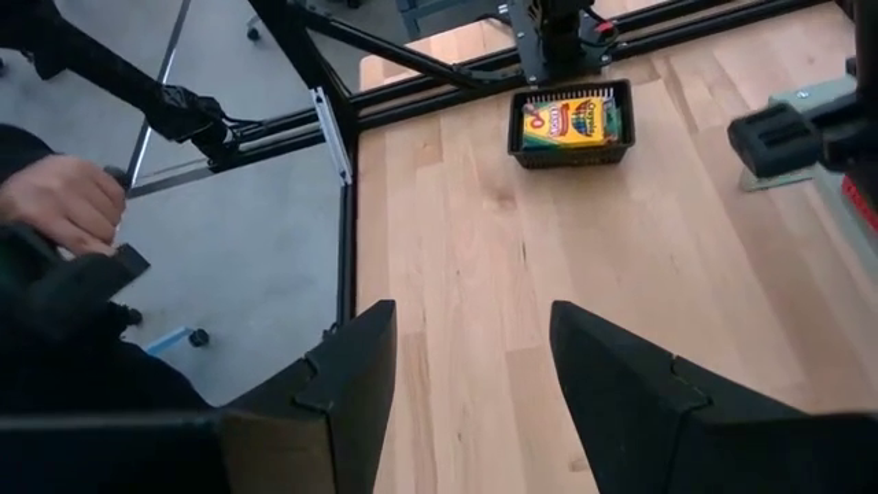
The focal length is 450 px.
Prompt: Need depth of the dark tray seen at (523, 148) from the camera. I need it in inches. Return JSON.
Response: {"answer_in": 22.8}

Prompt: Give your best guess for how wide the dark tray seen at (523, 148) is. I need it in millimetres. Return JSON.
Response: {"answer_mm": 155}

